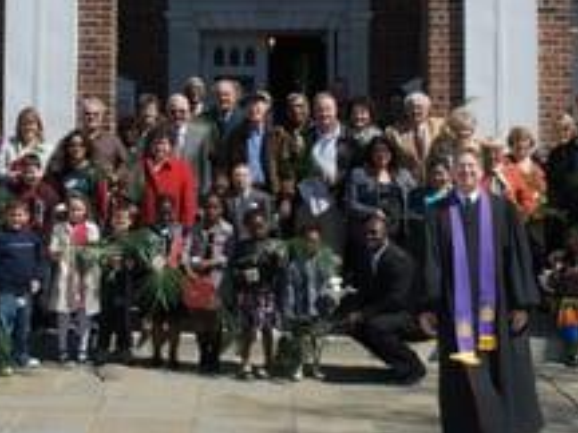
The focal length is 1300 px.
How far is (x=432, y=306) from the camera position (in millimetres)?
6829

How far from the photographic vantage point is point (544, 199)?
9847 millimetres

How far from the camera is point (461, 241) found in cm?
673

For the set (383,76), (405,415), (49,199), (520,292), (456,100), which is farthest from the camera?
(383,76)

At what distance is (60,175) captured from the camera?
979cm

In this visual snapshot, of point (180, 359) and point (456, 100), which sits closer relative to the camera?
point (180, 359)

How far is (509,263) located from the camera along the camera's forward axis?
6.80 m

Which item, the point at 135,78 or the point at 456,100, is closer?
the point at 456,100

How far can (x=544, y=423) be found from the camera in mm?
7374

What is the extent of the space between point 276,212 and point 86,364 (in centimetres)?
176

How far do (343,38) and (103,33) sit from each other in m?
4.40

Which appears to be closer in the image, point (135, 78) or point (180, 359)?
point (180, 359)

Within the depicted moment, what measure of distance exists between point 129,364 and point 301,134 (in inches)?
85.3

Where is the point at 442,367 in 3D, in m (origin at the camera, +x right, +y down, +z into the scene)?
(0.80, 0.79, 6.79)

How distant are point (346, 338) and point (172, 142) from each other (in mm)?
2040

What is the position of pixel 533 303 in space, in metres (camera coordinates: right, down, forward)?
(1.28, 0.46, 6.80)

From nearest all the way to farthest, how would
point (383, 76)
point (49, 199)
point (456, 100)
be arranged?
point (49, 199) → point (456, 100) → point (383, 76)

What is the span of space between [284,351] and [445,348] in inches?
98.6

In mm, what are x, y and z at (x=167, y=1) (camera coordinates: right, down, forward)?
(-1514, -2684, 16262)

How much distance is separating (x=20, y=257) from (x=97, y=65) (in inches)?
155

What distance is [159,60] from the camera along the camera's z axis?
1633cm

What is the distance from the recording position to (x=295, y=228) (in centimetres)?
938

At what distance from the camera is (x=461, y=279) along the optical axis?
672 centimetres
